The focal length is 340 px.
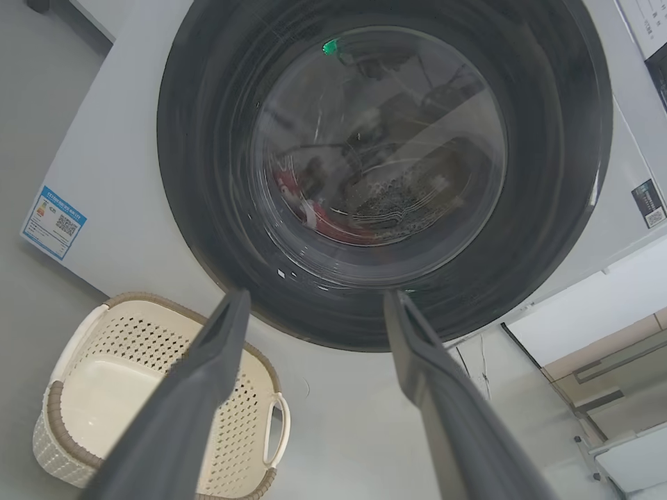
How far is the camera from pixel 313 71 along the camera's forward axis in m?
0.37

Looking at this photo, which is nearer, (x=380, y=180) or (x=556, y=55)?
(x=556, y=55)

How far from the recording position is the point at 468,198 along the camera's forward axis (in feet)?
1.37

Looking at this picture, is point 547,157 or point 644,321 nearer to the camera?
point 547,157

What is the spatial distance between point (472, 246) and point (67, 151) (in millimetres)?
502

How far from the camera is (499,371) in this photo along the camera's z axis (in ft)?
7.15

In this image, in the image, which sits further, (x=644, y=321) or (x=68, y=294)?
(x=644, y=321)

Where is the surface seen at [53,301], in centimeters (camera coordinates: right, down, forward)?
(-41.3, 7.5, 47.1)

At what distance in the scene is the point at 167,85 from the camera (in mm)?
331

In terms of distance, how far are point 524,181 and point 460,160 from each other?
2.90 inches

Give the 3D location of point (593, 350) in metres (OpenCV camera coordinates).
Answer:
(2.431, 0.942, 3.123)

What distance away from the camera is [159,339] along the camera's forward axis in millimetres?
481

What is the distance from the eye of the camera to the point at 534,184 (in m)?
0.36

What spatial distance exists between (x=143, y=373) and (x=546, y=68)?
2.059 feet

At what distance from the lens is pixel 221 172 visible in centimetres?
38.3

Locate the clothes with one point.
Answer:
(322, 218)

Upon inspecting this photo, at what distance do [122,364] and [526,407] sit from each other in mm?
2475

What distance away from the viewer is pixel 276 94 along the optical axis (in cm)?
37.6
